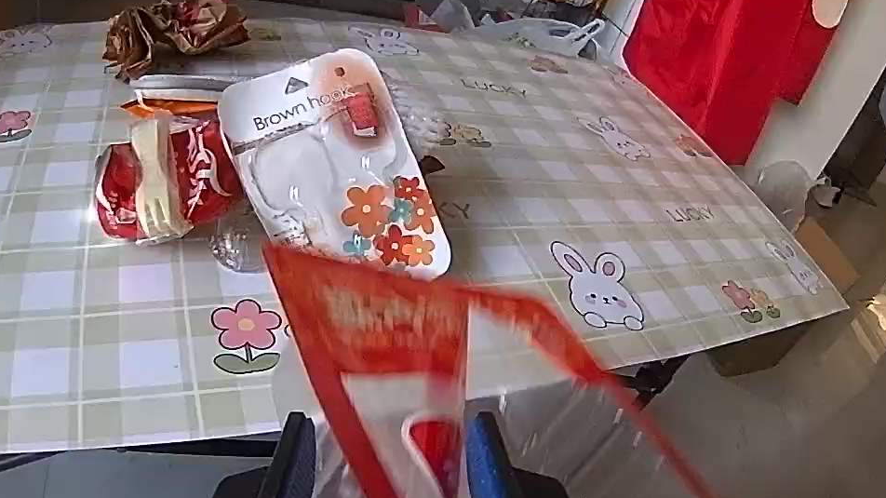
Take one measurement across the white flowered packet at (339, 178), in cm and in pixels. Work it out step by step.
Actual size ≈ 10.7 cm
Endpoints: (256, 211), (411, 150)
Size in pixels = √((411 - 256)² + (211 - 150)²) = 167 px
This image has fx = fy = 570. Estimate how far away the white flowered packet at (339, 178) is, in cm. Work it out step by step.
Depth = focal length · actual size / size in pixels = 570 · 10.7 / 167 = 36.5 cm
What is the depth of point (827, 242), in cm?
115.8
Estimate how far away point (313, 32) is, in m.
0.676
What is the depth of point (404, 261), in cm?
37.3
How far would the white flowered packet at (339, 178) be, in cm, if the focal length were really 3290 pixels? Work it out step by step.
Depth = focal length · actual size / size in pixels = 3290 · 10.7 / 167 = 210.8 cm
